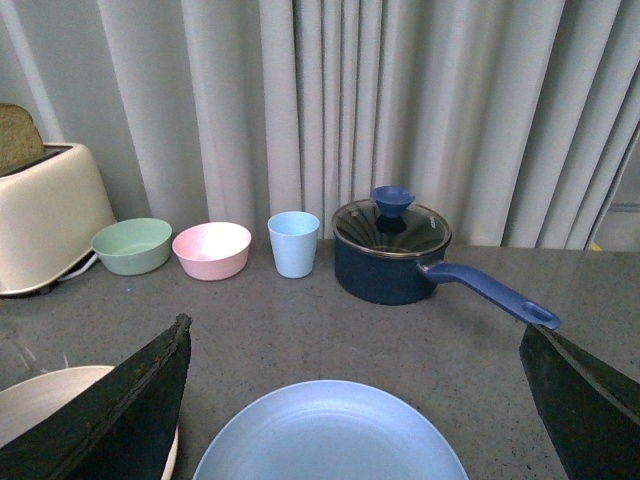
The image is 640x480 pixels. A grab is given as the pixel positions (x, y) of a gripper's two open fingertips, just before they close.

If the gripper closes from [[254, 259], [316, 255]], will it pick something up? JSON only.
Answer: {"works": false, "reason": "slips"}

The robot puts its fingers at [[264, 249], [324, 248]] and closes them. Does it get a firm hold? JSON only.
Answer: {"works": true}

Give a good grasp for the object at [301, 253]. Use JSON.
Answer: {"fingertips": [[263, 247], [323, 250]]}

